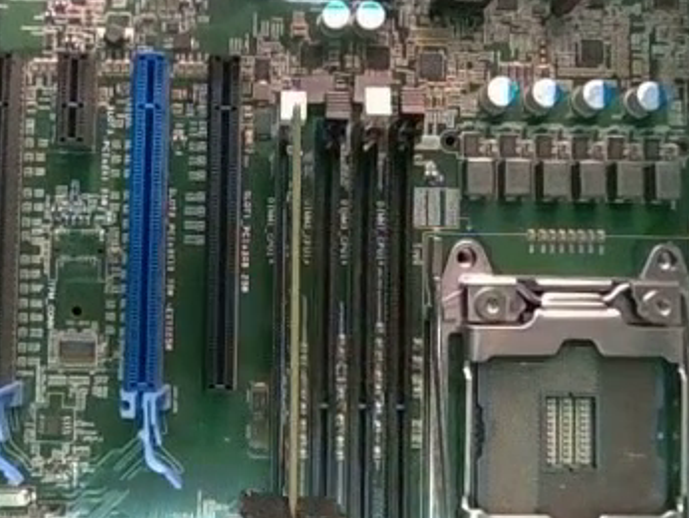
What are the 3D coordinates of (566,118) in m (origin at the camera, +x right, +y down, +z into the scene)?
(0.062, -0.040, 0.227)

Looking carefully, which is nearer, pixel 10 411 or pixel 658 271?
pixel 10 411

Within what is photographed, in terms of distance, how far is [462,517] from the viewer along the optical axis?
8.58 inches

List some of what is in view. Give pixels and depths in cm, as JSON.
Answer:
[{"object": "CPU socket", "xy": [576, 419], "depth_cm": 22.4}, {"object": "ram", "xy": [291, 331], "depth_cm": 20.8}]

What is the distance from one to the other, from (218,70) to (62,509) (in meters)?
0.126

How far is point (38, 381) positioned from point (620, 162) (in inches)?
6.71

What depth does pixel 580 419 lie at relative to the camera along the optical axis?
224 millimetres

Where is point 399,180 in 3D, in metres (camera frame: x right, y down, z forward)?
(0.015, -0.022, 0.218)

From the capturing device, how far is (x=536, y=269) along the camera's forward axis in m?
0.225

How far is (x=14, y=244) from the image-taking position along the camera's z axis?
8.13 inches

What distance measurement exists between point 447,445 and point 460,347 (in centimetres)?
2.7

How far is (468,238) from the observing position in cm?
22.3

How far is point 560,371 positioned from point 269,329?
0.080m

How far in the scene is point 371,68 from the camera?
0.723 ft

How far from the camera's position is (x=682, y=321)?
0.225 metres

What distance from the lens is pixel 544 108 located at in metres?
0.220
